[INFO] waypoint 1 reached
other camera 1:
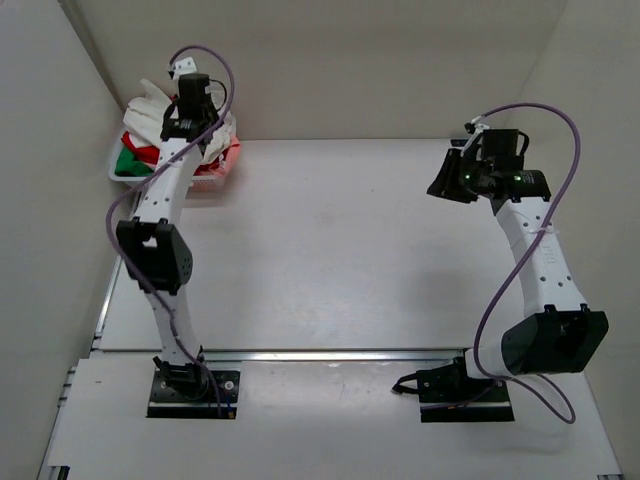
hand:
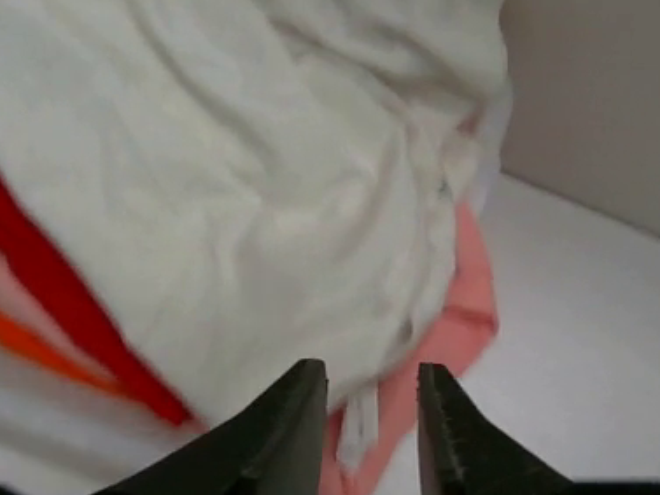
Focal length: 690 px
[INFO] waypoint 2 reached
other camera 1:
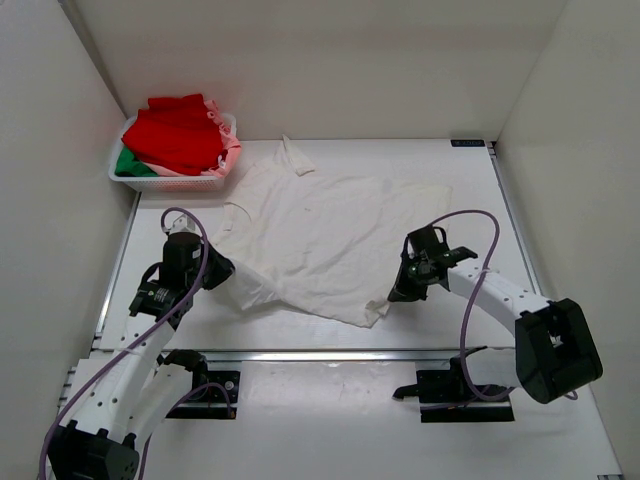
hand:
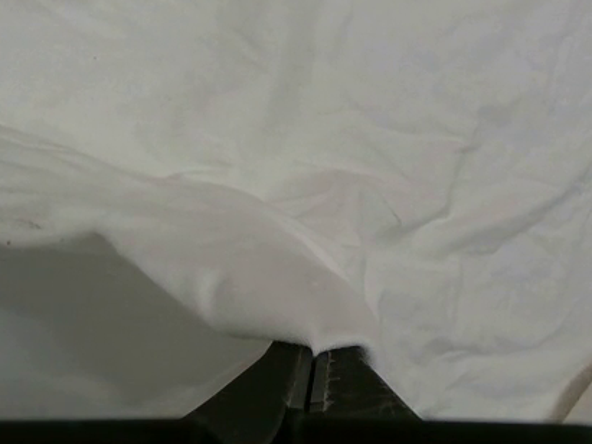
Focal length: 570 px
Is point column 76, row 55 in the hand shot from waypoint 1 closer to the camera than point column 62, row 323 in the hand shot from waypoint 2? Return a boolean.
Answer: false
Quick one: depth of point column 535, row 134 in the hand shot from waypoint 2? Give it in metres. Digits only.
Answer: 0.380
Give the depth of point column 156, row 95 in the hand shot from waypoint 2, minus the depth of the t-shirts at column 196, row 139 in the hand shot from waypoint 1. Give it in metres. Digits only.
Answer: -0.062
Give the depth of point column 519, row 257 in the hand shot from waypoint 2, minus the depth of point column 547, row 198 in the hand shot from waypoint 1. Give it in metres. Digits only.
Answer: -0.066
